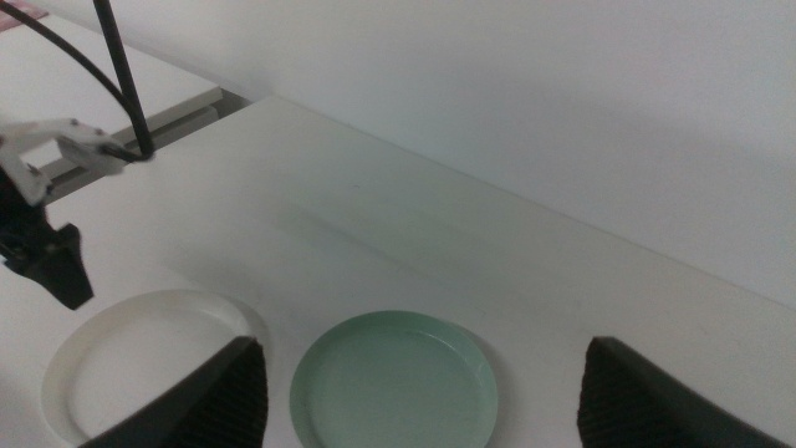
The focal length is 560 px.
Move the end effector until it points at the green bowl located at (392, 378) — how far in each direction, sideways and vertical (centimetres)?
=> 1.4 cm left, 25.1 cm down
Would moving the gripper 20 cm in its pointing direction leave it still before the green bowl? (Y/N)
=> Y
